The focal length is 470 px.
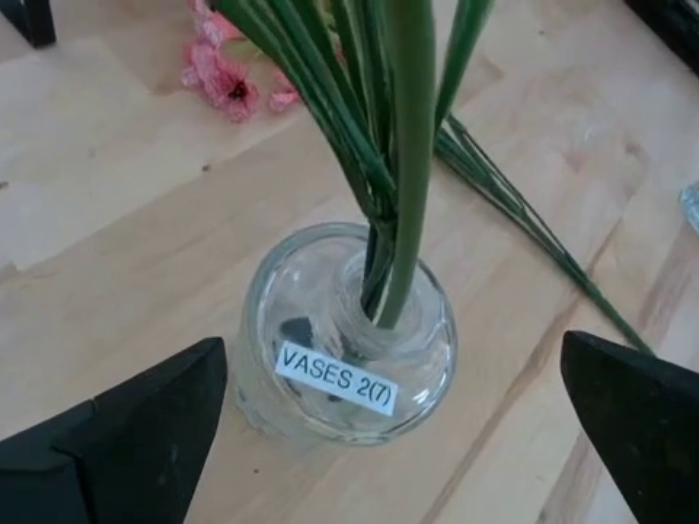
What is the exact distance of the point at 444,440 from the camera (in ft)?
0.733

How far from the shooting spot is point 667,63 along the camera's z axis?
0.507 meters

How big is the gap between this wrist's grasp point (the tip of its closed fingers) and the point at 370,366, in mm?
24

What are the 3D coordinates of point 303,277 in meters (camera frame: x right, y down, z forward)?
(-0.013, 0.004, 0.136)

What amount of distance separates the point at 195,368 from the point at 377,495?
5.65 inches

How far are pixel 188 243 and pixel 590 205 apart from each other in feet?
0.932

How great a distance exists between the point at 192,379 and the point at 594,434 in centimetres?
8.0

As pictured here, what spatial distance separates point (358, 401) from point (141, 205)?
14.3 centimetres

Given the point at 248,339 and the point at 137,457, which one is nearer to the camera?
the point at 137,457

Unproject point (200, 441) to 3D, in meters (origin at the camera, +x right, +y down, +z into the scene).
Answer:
(-0.029, 0.035, 0.091)

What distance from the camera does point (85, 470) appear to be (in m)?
0.059

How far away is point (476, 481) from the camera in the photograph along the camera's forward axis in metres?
0.221

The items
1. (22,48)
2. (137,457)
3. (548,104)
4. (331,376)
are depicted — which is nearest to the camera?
(137,457)

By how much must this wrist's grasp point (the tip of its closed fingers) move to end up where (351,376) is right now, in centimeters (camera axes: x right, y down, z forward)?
(-0.9, 1.1, 2.0)

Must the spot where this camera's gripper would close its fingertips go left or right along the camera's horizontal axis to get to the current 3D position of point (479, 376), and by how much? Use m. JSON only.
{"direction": "right", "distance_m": 0.059}

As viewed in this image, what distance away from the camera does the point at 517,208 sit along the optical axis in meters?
0.310

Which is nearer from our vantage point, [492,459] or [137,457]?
[137,457]

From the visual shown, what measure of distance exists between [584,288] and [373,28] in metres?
0.285

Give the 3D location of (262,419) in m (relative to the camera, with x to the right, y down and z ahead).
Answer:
(-0.034, 0.063, 0.185)

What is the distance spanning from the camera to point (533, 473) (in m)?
0.235

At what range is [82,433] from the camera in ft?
0.208

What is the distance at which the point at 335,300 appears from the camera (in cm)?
12.5

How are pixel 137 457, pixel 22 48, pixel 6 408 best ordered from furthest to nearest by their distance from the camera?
pixel 22 48 > pixel 6 408 > pixel 137 457

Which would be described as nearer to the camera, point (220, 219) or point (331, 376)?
point (331, 376)

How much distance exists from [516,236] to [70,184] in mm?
248

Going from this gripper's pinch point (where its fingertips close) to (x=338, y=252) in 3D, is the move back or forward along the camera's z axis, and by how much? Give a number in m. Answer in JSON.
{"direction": "forward", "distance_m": 0.031}

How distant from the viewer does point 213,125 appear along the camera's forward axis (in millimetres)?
246
